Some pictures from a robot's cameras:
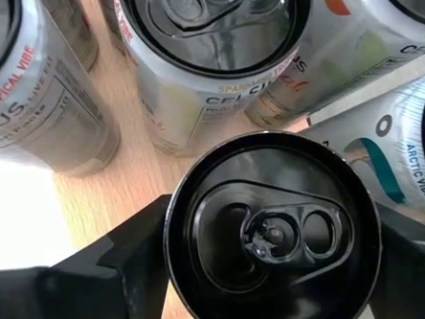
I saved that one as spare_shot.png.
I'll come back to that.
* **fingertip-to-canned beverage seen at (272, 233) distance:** 2.9 cm
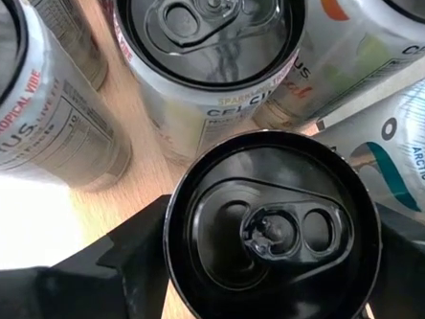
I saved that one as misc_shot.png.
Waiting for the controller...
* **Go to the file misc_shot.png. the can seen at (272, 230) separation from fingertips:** 3.1 cm
